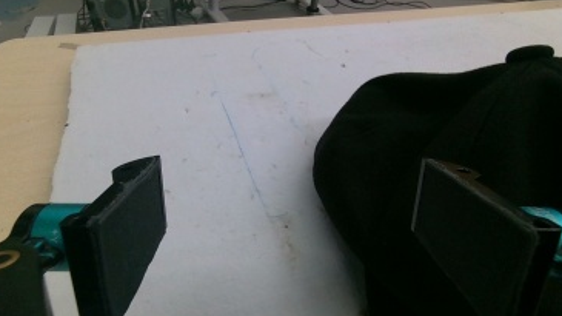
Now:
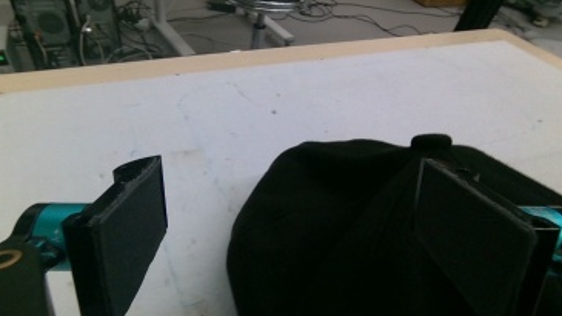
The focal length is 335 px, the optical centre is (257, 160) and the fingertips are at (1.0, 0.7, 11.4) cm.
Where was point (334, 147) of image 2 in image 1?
[419, 74]
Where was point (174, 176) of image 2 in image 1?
[252, 114]
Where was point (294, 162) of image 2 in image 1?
[377, 89]
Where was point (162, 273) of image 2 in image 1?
[247, 189]
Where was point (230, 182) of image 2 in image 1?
[305, 121]
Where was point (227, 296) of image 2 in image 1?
[309, 212]
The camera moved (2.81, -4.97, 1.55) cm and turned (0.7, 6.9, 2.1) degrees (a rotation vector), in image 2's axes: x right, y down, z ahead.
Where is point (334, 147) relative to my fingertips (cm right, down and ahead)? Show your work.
Same point in image 1: (419, 74)
Lens distortion: small
Corrected for the turn = (419, 74) rotated by (-0.7, -6.9, -2.1) degrees = (368, 77)
Shift in y = 77 − 147 = -70 px
Pixels from centre = 77 − 160 = -83 px
Depth = (focal length × move down − pixels from centre × move ahead) / shift = (335 × (-4.97) − (-83) × 1.55) / (-70) = (-1664.95 − (-128.65)) / (-70) = -1536.3 / (-70) = 21.9 cm
Right of the camera = (x − centre x) × depth / focal length = (334 − 257) × 21.9 / 335 = 5.0 cm
Down from the camera = (y − centre y) × depth / focal length = (147 − 160) × 21.9 / 335 = -0.8 cm
Offset = (right, down, depth) − fingertips = (5.0, -0.8, 21.9) − (1.0, 0.7, 11.4) = (4.0, -1.5, 10.5) cm
Between the fingers? no
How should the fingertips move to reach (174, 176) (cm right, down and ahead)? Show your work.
Same point in image 1: (252, 114)
Lens distortion: small
Corrected for the turn = (252, 114) rotated by (-0.7, -6.9, -2.1) degrees = (210, 119)
Shift in y = 119 − 176 = -57 px
Pixels from centre = 119 − 160 = -41 px
Depth = (focal length × move down − pixels from centre × move ahead) / shift = (335 × (-4.97) − (-41) × 1.55) / (-57) = (-1664.95 − (-63.55)) / (-57) = -1601.4 / (-57) = 28.1 cm
Right of the camera = (x − centre x) × depth / focal length = (174 − 257) × 28.1 / 335 = -7.0 cm
Down from the camera = (y − centre y) × depth / focal length = (176 − 160) × 28.1 / 335 = 1.3 cm
Offset = (right, down, depth) − fingertips = (-7.0, 1.3, 28.1) − (1.0, 0.7, 11.4) = (-8.0, 0.6, 16.7) cm
Between the fingers? no
